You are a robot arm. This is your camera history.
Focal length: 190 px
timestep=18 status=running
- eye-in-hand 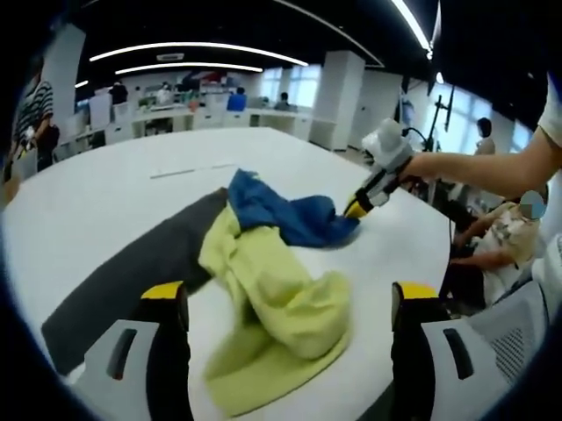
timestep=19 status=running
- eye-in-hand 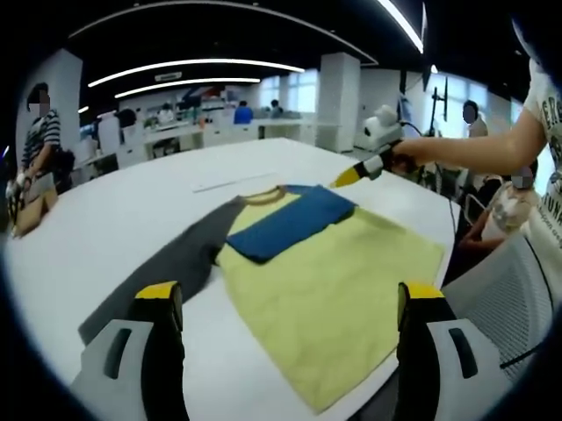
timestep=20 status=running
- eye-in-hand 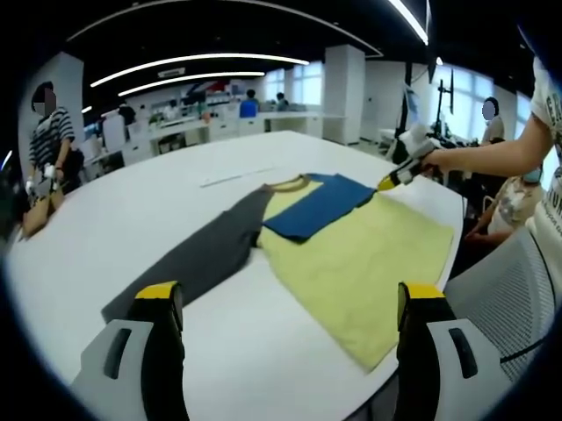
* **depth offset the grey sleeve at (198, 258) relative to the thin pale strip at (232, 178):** -0.27 m.
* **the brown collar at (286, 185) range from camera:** 0.48 m.
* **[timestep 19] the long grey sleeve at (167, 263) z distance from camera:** 0.25 m.
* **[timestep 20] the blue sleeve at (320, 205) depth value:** 0.40 m.
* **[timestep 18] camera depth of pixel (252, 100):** 4.58 m.
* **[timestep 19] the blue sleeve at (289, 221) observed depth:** 0.37 m.
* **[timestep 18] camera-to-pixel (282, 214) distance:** 0.30 m.
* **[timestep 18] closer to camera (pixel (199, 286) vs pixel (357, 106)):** Pixel (199, 286).
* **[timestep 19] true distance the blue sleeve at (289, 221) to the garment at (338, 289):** 0.17 m.
